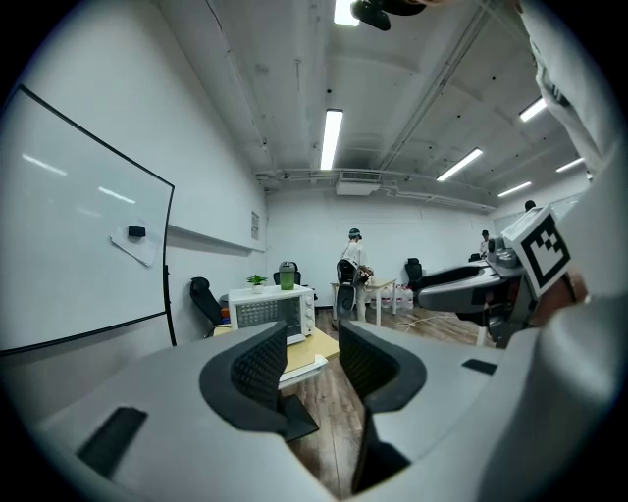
<question>Camera distance of the person at [353, 258]? Answer in feet. No need to be exact.</question>
<answer>7</answer>
<question>camera to the point at [260, 313] distance pls
Answer in feet. No need to be exact.</question>
<answer>3</answer>
<question>Less than 23 feet from the camera: is that where the point at [293, 211] is?</question>
<answer>Yes.</answer>
<question>Could you estimate how far the point at [367, 204] is from the camera? Answer in feet. No need to be exact.</question>
<answer>13</answer>
